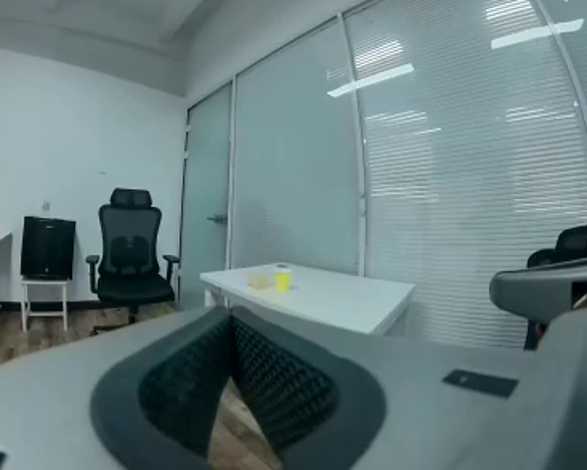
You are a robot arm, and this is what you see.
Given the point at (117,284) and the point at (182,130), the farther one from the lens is the point at (182,130).
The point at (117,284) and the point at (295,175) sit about 142 cm from each other.
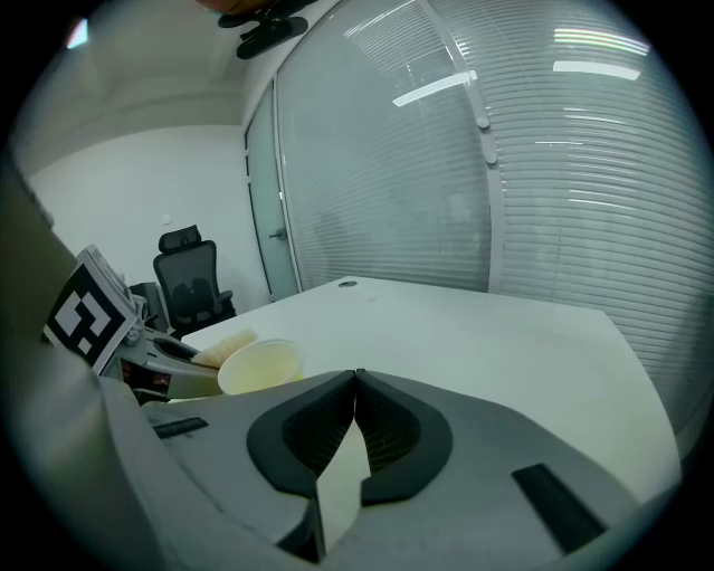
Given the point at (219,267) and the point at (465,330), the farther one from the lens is the point at (219,267).
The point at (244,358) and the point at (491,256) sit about 52 cm from each other.
